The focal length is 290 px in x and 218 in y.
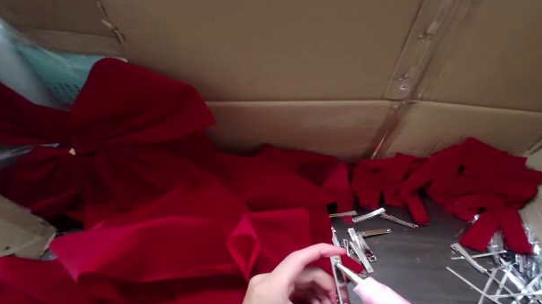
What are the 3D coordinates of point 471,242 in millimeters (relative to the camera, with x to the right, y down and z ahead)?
(296, 174, 369)

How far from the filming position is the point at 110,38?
1.166 ft

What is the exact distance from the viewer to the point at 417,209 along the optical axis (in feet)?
1.376

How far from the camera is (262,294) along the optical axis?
187 mm

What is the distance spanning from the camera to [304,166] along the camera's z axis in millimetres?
495

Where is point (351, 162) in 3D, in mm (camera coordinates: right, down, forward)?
(155, 28, 539)

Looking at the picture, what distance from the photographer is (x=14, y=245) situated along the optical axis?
0.344 meters

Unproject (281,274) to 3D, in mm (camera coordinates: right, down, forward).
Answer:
(7, 120, 193)

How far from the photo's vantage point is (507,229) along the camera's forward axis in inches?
14.51

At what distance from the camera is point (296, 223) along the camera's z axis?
1.066ft

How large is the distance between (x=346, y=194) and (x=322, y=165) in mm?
87

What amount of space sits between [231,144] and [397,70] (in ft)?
0.883

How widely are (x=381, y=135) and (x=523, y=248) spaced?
0.307 meters

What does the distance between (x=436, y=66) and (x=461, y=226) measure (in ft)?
1.023

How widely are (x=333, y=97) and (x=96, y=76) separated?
0.901 feet

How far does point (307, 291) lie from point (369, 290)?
2.98 inches

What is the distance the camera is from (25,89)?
0.435 m

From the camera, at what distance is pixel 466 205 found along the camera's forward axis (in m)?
0.426
